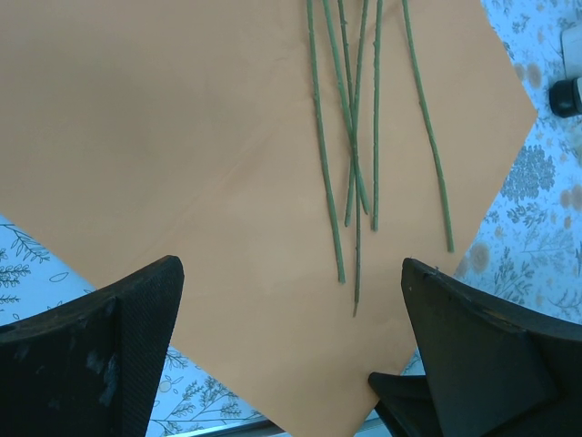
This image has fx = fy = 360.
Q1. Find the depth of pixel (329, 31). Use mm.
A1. Approximately 356 millimeters.

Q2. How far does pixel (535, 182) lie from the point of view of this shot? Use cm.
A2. Somewhere near 53.1 centimeters.

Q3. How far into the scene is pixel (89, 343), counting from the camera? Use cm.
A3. 8.3 centimeters from the camera.

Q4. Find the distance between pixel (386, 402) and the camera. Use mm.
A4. Maybe 337 millimeters.

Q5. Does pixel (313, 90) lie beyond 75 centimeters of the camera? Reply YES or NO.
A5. NO

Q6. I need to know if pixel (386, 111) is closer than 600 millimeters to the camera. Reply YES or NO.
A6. YES

